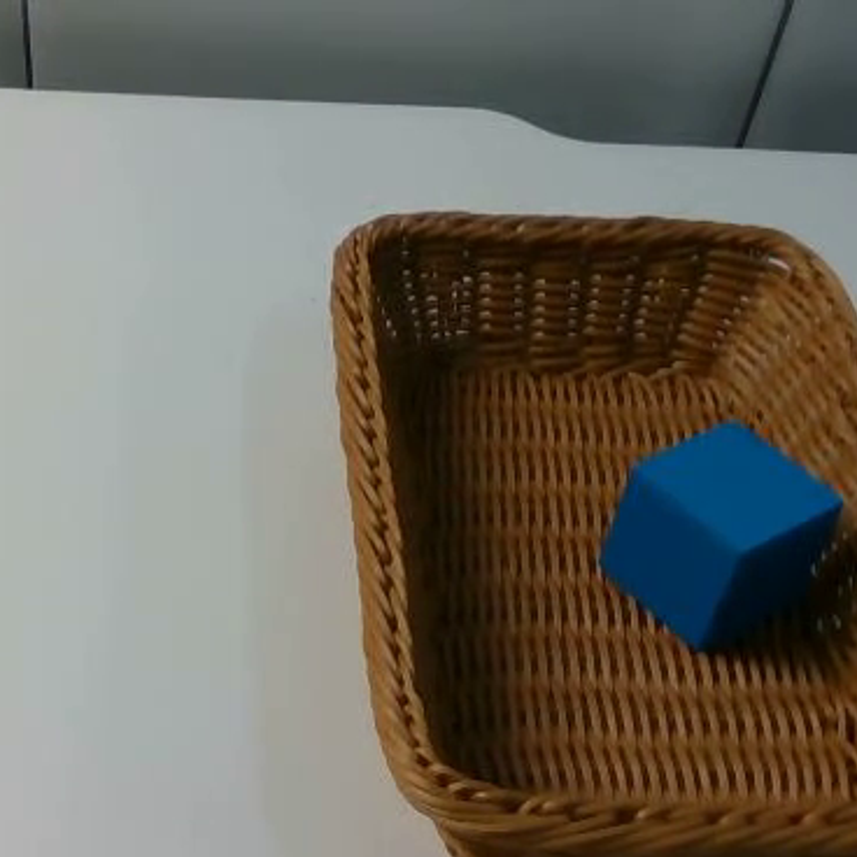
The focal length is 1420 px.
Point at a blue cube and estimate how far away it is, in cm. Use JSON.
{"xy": [718, 534], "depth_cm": 47.4}
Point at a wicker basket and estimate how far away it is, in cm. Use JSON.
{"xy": [522, 355], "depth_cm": 61.4}
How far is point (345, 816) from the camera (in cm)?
46.7
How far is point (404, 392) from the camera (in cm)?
59.9
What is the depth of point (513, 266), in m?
0.594
